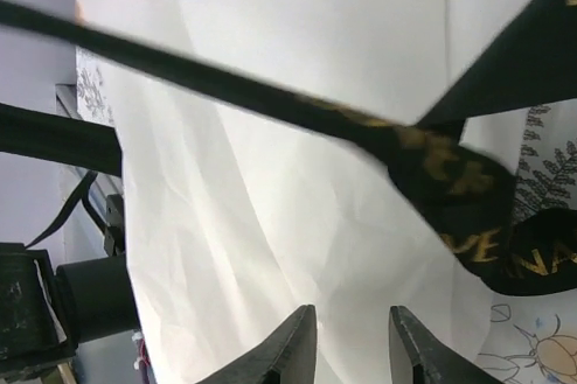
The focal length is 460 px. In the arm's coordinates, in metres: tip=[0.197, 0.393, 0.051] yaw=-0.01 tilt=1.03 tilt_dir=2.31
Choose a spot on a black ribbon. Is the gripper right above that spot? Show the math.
Black ribbon: at (572, 64)
Spot straight below the gripper: (423, 298)
Offset right in the picture ≈ 0.067 m
Offset up in the picture ≈ 0.067 m
Picture right, in the arm's axes = (cos(yaw), sin(yaw)) = (cos(-0.01), sin(-0.01)) = (1.000, -0.010)
Picture up, in the arm's axes = (-sin(yaw), cos(yaw)) = (0.010, 1.000)
Move = offset right · picture right + offset up · picture up = 0.067 · (1.000, -0.010) + 0.067 · (0.010, 1.000) = (0.068, 0.066) m
Goal = tip + move = (0.197, 0.393) + (0.068, 0.066) = (0.265, 0.459) m
Length of the move = √(0.068² + 0.066²) = 0.095 m
Lined up (within 0.02 m)? 0.095 ≥ 0.02, so no
